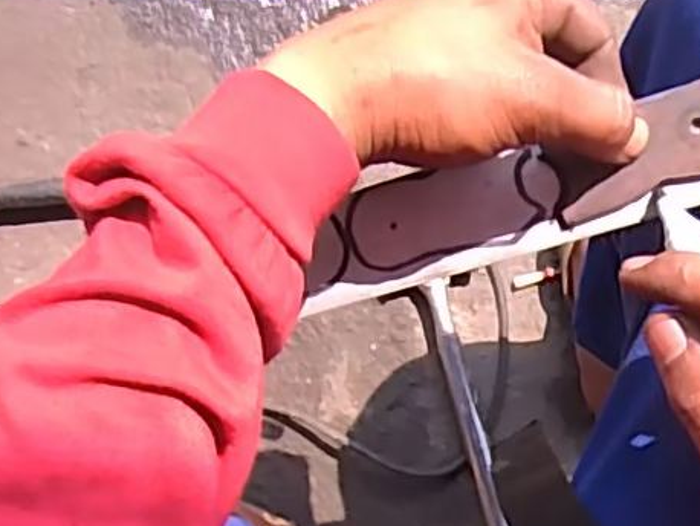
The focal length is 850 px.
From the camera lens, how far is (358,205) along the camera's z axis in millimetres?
311

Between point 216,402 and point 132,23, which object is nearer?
point 216,402

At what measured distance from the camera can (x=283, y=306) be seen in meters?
0.245

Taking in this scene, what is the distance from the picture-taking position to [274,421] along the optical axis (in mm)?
701

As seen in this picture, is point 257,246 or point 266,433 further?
point 266,433

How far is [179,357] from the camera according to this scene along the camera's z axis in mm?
223

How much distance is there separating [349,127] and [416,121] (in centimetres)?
2.0

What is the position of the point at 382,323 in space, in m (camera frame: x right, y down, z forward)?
(0.026, 0.049, 0.709)

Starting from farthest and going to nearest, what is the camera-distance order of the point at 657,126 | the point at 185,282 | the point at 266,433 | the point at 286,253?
the point at 266,433 → the point at 657,126 → the point at 286,253 → the point at 185,282

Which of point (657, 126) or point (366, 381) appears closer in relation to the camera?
point (657, 126)

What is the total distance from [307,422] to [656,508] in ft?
1.303

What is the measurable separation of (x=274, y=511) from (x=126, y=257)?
52.0 centimetres

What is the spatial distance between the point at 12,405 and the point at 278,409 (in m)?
0.497

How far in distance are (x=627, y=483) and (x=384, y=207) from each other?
0.144m

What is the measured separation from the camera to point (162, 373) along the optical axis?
21.9cm

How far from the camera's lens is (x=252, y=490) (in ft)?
2.301

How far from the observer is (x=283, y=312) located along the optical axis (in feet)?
0.808

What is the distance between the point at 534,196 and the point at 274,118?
108 mm

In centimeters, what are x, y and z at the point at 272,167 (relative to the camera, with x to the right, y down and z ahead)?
(-2.1, -2.6, 23.1)

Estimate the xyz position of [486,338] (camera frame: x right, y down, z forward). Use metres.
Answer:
(0.111, 0.061, 0.706)

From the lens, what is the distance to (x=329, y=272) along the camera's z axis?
1.036ft

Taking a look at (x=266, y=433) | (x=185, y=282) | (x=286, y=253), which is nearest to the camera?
(x=185, y=282)

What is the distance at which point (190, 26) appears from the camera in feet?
2.325
